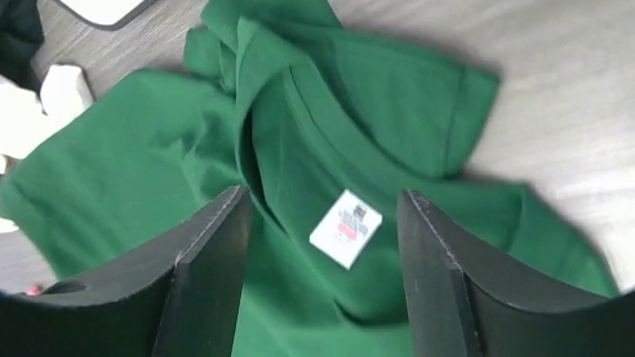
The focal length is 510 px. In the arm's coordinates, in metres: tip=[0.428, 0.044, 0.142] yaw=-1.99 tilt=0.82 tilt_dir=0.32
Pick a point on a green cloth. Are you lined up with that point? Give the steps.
Green cloth: at (301, 108)
Spot straight below the gripper: (468, 116)
Offset right in the picture ≈ -0.086 m
Offset up in the picture ≈ -0.006 m
Picture right, in the arm's axes = (cos(yaw), sin(yaw)) = (cos(-1.99), sin(-1.99)) = (-0.407, -0.913)
Picture up, in the arm's axes = (-sin(yaw), cos(yaw)) = (0.913, -0.407)
Move = offset right × picture right + offset up × picture up = -0.086 × (-0.407, -0.913) + (-0.006) × (0.913, -0.407) = (0.030, 0.081) m
New position = tip + move = (0.428, 0.044) + (0.030, 0.081) = (0.458, 0.125) m
Length of the move = √(0.030² + 0.081²) = 0.086 m
Lined up (within 0.02 m)? 0.086 ≥ 0.02, so no
